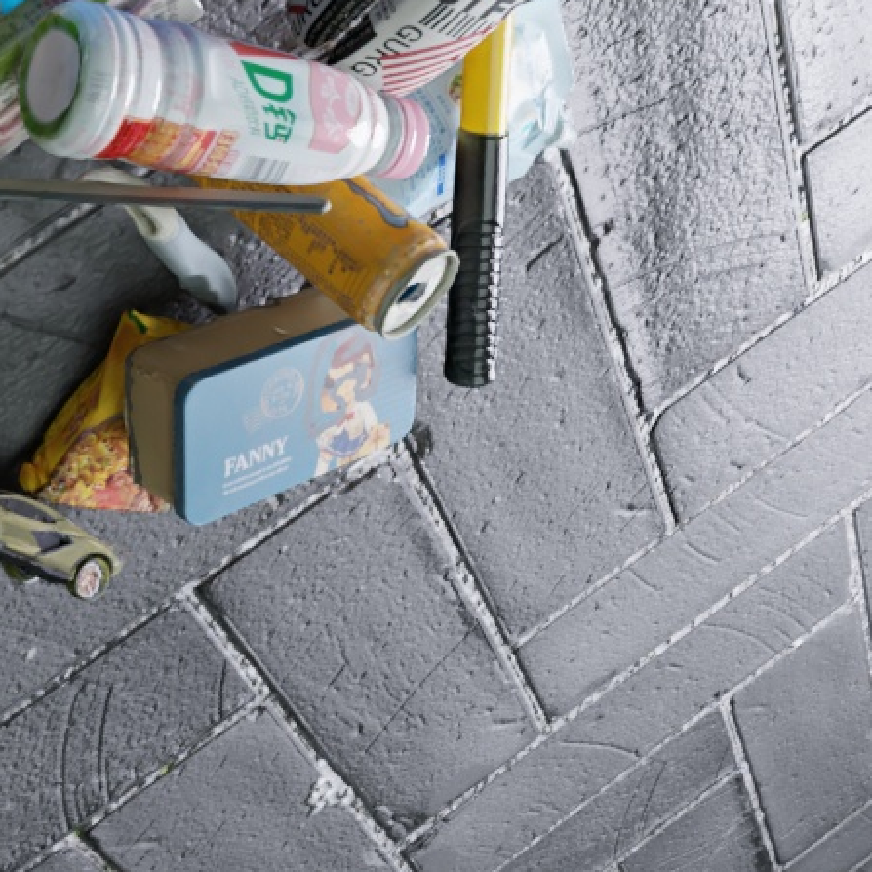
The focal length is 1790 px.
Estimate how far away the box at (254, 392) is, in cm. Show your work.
Endpoints: (131, 449), (418, 345)
Real size: about 16.4 cm
Apparent size = sqrt((418 - 131)^2 + (449 - 345)^2) = 305 px
Distance from the camera = focal length * real size / apparent size = 1790 * 16.4 / 305 = 96.2 cm
